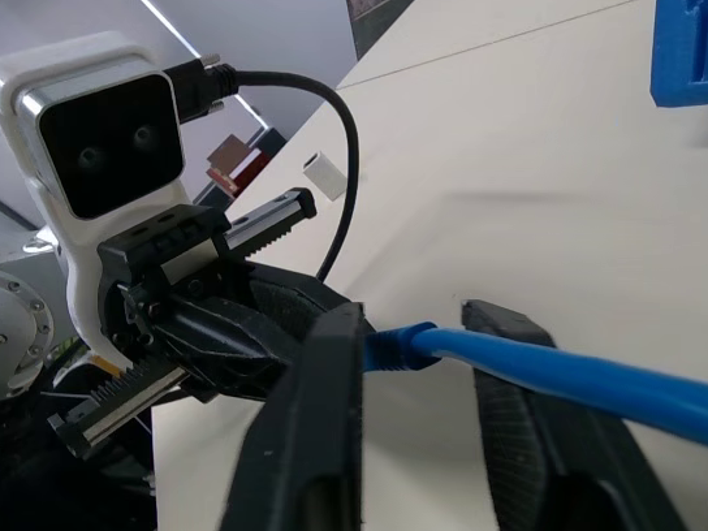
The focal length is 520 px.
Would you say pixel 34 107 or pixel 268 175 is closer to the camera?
pixel 34 107

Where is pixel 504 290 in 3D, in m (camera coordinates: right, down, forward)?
(0.057, 0.010, 0.194)

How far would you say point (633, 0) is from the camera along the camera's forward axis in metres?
0.265

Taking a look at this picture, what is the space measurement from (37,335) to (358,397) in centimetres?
22.8

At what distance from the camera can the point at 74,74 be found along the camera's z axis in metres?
0.142

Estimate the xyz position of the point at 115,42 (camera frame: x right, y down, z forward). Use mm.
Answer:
(-72, -67, 155)

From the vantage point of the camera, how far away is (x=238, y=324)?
0.423 ft

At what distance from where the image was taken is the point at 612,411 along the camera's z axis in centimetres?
5.8

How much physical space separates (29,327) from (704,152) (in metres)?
0.286

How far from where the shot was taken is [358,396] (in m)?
0.069

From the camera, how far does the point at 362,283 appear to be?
273 mm

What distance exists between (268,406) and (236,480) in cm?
1.1

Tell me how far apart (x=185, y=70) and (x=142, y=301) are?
3.04 inches

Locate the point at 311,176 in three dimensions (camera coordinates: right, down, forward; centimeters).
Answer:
(-3.0, -6.5, 37.5)

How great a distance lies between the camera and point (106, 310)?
17.0 cm

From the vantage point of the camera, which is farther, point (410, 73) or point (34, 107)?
point (410, 73)

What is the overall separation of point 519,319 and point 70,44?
15.2cm

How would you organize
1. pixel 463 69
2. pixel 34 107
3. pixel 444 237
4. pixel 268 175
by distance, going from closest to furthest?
pixel 34 107, pixel 444 237, pixel 463 69, pixel 268 175

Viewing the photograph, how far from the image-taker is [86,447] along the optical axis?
5.85 inches

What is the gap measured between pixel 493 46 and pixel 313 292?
0.283 meters

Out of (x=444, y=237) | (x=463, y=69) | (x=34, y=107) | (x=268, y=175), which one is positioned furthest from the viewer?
(x=268, y=175)

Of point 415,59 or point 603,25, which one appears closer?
point 603,25

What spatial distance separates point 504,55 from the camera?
0.335 metres
